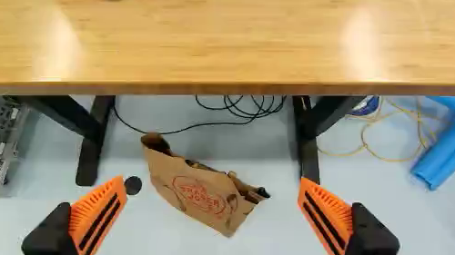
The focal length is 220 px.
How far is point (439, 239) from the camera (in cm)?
77.7
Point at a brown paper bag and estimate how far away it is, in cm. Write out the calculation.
Location: (213, 197)
Edge pixels: (146, 160), (247, 214)
Size in pixels = √((247 − 146)² + (214 − 160)²) = 115 px
Actual size ≈ 31.8 cm
Distance = focal length × actual size ÷ size in pixels = 220 × 31.8 ÷ 115 = 60.8 cm
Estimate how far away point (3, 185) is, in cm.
81.0
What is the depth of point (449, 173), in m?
0.827
